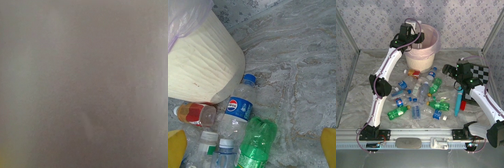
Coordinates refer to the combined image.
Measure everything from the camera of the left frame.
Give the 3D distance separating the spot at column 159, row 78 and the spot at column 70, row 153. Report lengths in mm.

Best guess: 27mm.

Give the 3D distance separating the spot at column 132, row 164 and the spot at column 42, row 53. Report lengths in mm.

Best guess: 33mm.

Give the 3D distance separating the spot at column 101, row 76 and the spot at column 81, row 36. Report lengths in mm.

Best guess: 10mm.

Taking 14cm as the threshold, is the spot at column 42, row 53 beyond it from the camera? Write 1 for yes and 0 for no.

0

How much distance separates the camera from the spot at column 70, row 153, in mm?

Estimated at 64mm.

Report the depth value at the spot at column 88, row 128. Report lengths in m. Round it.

Approximately 0.06m.

